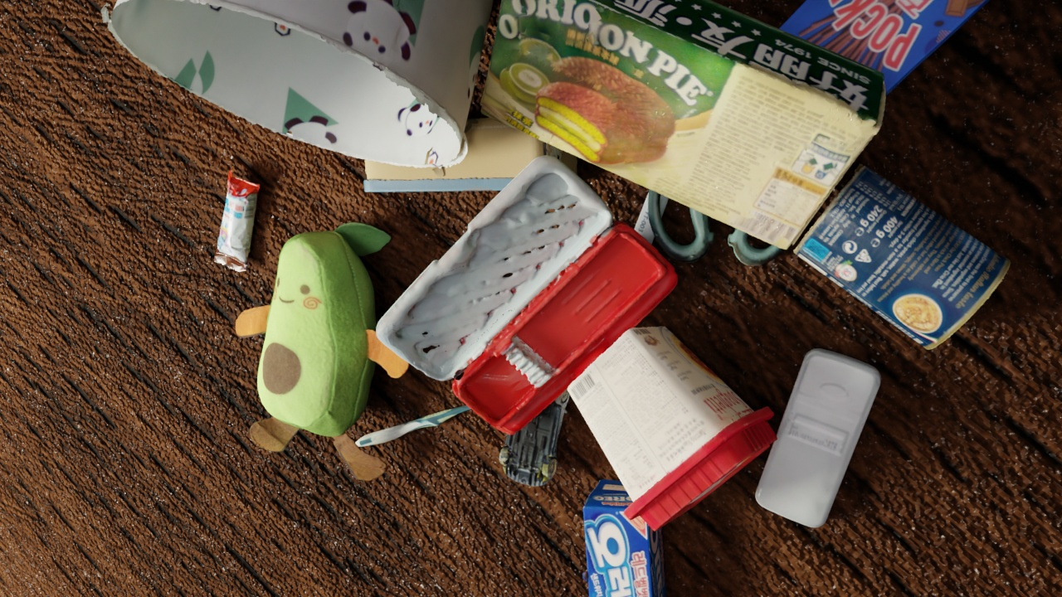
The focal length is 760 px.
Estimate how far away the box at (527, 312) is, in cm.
59.6
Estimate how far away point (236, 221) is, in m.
0.764
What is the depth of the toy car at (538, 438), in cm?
66.6
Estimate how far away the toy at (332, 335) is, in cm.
71.9
